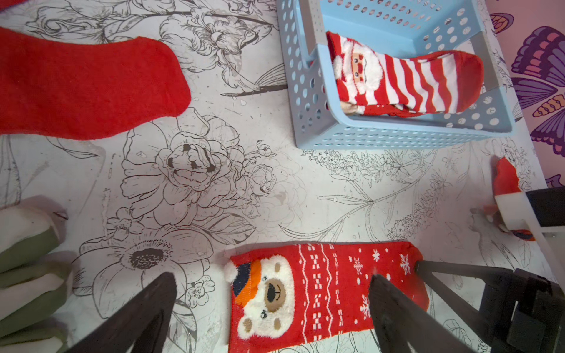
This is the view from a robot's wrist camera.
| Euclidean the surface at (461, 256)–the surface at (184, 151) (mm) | 405 |
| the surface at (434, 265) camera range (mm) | 234 |
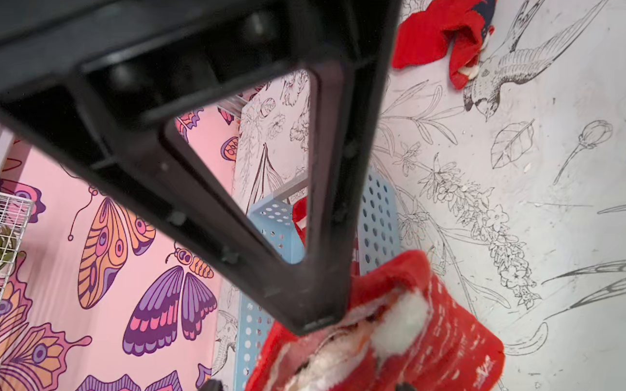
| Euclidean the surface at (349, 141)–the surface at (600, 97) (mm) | 314 |
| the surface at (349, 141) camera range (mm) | 62 |
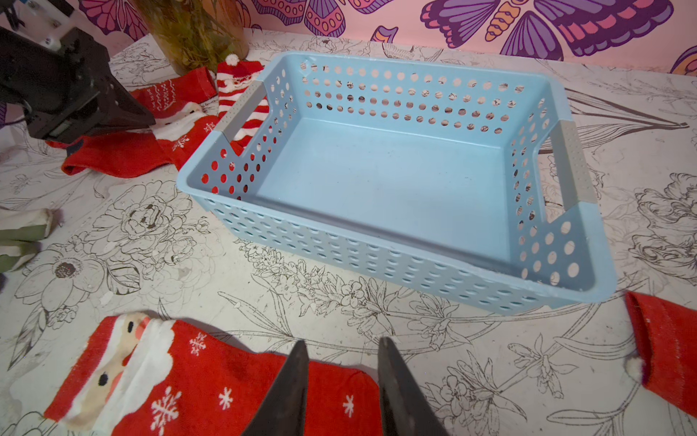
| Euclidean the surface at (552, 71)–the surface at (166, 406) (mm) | 604 |
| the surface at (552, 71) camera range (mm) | 383 |
